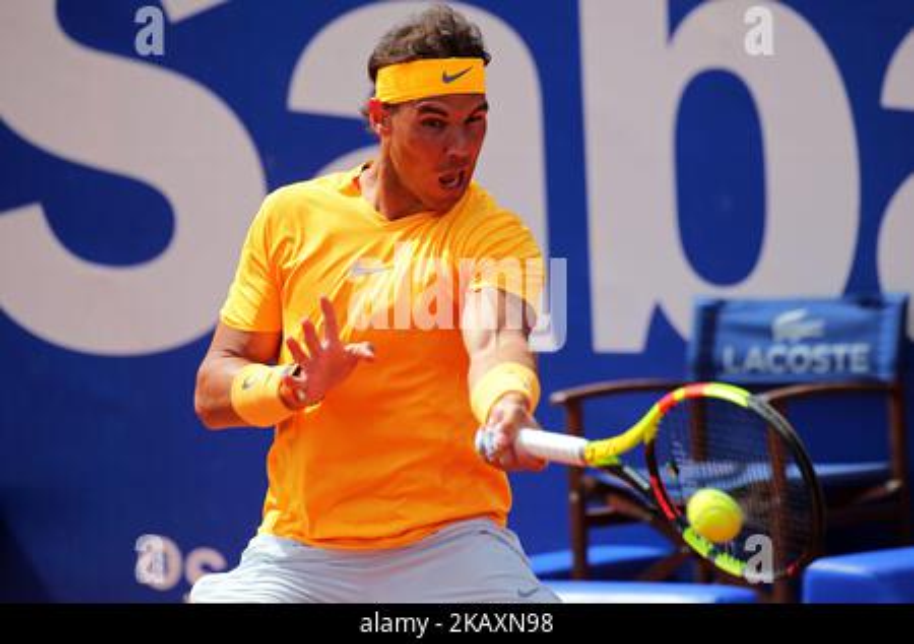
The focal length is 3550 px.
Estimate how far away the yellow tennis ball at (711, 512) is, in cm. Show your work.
Endpoints: (685, 515), (744, 515)
True size ≈ 10.7 cm
Apparent size = 744 − 685 = 59 px
Depth = focal length × true size / apparent size = 3550 × 10.7 / 59 = 643.8 cm
